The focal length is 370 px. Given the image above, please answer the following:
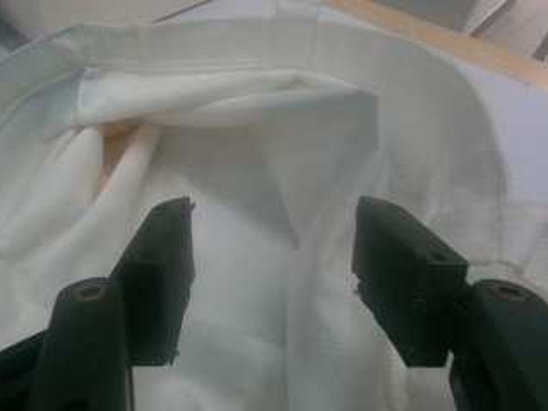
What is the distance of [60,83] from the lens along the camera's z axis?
211mm

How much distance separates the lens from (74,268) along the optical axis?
0.601ft

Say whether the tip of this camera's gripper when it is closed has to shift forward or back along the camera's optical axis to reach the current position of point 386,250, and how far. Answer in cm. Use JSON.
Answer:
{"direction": "back", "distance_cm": 2.6}

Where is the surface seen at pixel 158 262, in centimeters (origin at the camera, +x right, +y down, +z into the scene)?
(-2.3, 1.1, 7.1)

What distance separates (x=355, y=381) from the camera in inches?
5.16

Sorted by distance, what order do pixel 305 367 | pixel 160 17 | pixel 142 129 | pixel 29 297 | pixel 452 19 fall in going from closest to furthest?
pixel 305 367
pixel 29 297
pixel 142 129
pixel 160 17
pixel 452 19

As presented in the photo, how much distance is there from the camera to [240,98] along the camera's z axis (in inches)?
8.08

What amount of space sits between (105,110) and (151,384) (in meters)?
0.151

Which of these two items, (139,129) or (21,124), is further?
(139,129)

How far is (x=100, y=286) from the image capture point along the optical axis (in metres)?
0.066

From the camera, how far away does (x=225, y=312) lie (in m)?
0.194

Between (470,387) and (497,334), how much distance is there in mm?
13

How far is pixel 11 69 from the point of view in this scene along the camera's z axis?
7.38 inches

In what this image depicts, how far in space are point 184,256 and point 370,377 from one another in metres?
0.081

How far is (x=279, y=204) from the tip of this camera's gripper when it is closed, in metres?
0.129

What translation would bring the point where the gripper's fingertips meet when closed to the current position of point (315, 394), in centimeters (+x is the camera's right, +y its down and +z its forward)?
(1.6, 6.0, 2.3)

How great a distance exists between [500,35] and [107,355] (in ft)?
7.054

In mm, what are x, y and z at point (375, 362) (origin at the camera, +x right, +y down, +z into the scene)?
(34, 53, 129)

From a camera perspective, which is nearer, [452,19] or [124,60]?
[124,60]

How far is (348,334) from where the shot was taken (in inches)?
5.34

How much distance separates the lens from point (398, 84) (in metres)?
0.192

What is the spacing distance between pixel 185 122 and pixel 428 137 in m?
0.132

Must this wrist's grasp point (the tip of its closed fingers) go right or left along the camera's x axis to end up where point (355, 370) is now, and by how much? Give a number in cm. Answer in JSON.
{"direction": "right", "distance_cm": 2.9}

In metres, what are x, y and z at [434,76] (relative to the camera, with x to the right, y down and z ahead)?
(0.073, -0.059, 0.177)

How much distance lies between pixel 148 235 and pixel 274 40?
0.542 feet

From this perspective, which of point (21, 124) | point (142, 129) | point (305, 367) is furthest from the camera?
point (142, 129)

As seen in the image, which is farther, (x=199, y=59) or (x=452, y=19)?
(x=452, y=19)
